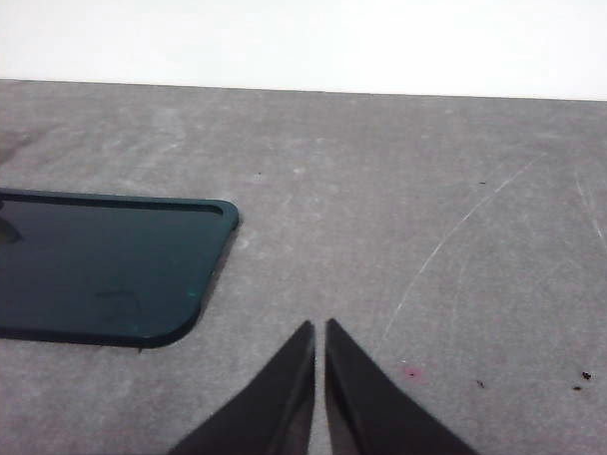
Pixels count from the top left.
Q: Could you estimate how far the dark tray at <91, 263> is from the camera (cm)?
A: About 33.2 cm.
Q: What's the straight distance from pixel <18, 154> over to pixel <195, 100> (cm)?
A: About 24.2 cm.
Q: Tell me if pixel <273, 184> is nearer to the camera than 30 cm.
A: No.
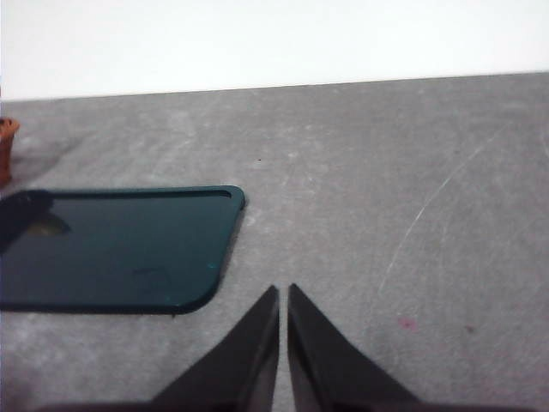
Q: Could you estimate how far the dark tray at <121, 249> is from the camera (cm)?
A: About 33.6 cm.
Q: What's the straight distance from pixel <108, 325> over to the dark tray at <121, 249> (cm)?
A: About 8.2 cm.
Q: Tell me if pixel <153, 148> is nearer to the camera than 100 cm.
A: Yes.
